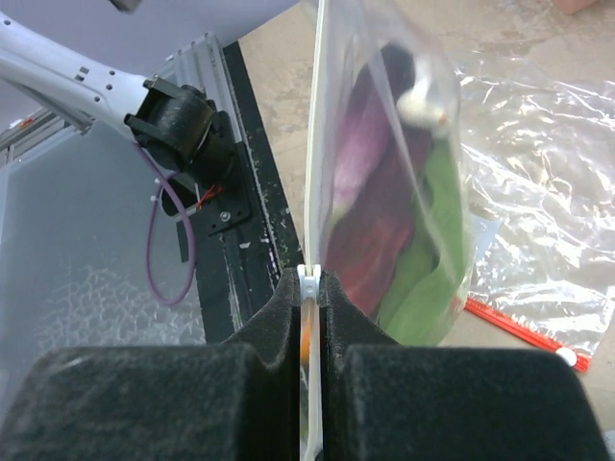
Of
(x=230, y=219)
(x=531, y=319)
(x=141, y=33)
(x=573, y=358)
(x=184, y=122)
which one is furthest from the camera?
(x=141, y=33)

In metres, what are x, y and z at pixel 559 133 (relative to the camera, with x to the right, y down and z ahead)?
(0.255, -0.105, 0.387)

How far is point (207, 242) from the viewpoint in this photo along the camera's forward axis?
504 millimetres

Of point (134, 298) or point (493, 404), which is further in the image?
point (134, 298)

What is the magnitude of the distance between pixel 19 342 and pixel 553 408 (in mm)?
741

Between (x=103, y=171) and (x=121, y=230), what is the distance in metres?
0.14

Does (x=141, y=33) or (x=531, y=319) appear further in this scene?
(x=141, y=33)

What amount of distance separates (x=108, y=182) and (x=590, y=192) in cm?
67.2

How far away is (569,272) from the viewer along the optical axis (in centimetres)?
34.1

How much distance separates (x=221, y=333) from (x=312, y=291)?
36.0 centimetres

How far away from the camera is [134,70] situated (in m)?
0.69

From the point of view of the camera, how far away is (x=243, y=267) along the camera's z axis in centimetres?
47.1

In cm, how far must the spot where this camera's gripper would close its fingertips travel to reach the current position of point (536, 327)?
28.1

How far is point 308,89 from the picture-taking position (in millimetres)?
544

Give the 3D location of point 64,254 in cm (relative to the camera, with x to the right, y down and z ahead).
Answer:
(-40.8, 3.0, 61.1)

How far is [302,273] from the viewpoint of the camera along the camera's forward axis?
0.441 ft

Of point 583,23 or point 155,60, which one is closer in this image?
point 583,23

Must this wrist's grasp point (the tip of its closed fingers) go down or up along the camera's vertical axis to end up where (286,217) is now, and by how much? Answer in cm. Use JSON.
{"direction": "up", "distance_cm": 3.9}

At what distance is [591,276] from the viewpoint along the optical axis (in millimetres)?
333

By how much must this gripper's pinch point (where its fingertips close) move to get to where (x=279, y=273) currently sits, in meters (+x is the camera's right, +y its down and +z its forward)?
(-0.041, 0.029, 0.304)

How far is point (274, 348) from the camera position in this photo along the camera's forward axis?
73 millimetres

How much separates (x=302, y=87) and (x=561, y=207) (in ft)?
1.22

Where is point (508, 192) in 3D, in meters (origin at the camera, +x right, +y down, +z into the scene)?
(0.201, -0.044, 0.386)

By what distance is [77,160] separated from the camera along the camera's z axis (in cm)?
69.0

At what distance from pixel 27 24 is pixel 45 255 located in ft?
1.20

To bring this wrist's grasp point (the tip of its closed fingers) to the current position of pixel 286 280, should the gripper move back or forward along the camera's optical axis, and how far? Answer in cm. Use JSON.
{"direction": "back", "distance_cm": 2.2}

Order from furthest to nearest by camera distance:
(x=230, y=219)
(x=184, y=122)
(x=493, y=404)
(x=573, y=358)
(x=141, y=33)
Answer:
(x=141, y=33)
(x=230, y=219)
(x=184, y=122)
(x=573, y=358)
(x=493, y=404)
